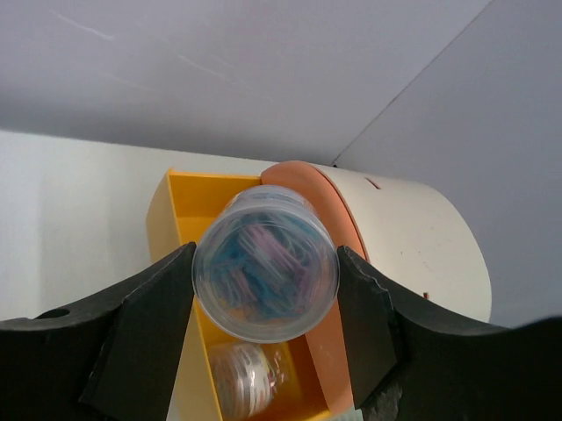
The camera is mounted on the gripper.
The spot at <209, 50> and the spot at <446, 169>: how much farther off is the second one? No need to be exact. 0.10 metres
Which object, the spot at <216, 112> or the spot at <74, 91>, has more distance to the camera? the spot at <216, 112>
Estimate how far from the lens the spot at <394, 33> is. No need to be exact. 0.48 metres
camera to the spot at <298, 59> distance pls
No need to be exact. 0.48 metres
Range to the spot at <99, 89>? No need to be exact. 0.44 metres
